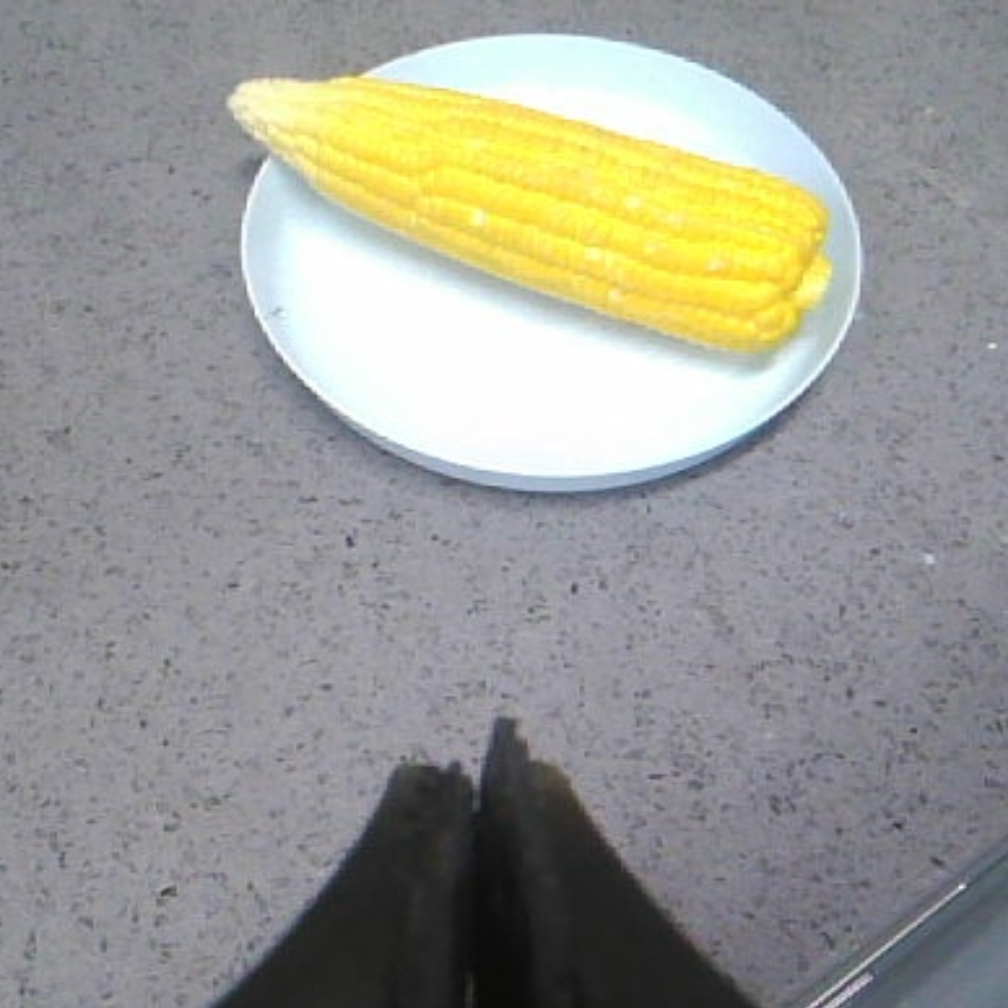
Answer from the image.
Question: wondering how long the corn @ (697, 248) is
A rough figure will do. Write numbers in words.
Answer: Eighteen centimetres

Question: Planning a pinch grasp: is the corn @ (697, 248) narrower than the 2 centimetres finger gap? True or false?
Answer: False

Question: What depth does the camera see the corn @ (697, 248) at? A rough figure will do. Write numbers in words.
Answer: Thirty-four centimetres

